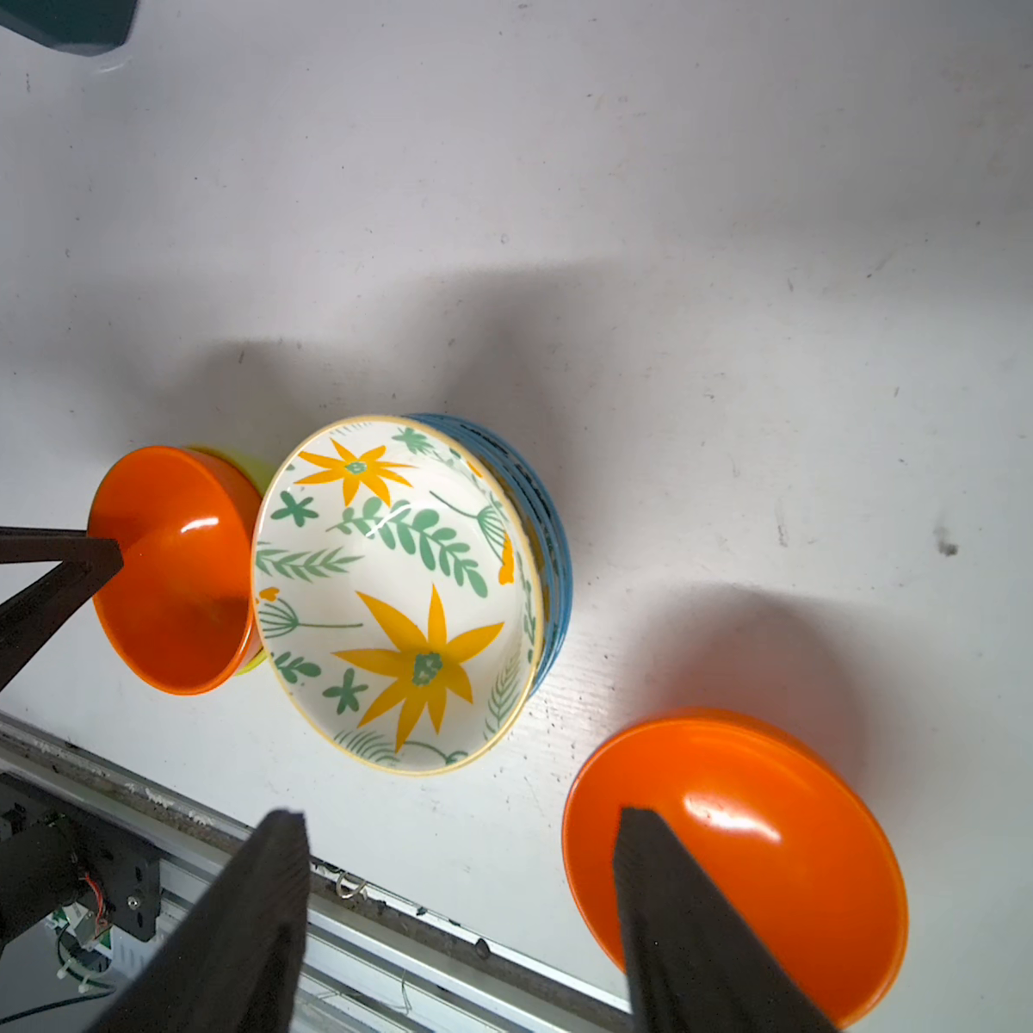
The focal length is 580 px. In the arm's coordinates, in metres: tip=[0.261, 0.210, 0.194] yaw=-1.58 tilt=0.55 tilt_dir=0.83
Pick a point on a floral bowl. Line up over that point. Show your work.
Floral bowl: pixel (391, 557)
Going straight down, the gripper lands at: (631, 592)
Offset right in the image ≈ -0.096 m
Offset up in the image ≈ 0.015 m
Image right, in the arm's axes = (cos(yaw), sin(yaw)) = (cos(-1.58), sin(-1.58)) = (-0.009, -1.000)
Image up, in the arm's axes = (-sin(yaw), cos(yaw)) = (1.000, -0.009)
Move = offset right × image right + offset up × image up = -0.096 × (-0.009, -1.000) + 0.015 × (1.000, -0.009) = (0.016, 0.096) m
Target = tip + move = (0.261, 0.210) + (0.016, 0.096) = (0.277, 0.306) m
Length of the move = √(0.016² + 0.096²) = 0.097 m
Lined up already (within 0.02 m)? 0.097 ≥ 0.02, so no
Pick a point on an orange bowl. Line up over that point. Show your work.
Orange bowl: pixel (178, 504)
Going straight down, the gripper lands at: (631, 592)
Offset right in the image ≈ -0.228 m
Offset up in the image ≈ 0.031 m
Image right, in the arm's axes = (cos(yaw), sin(yaw)) = (cos(-1.58), sin(-1.58)) = (-0.009, -1.000)
Image up, in the arm's axes = (-sin(yaw), cos(yaw)) = (1.000, -0.009)
Move = offset right × image right + offset up × image up = -0.228 × (-0.009, -1.000) + 0.031 × (1.000, -0.009) = (0.033, 0.228) m
Target = tip + move = (0.261, 0.210) + (0.033, 0.228) = (0.294, 0.438) m
Length of the move = √(0.033² + 0.228²) = 0.230 m
Lined up already (within 0.02 m)? 0.230 ≥ 0.02, so no
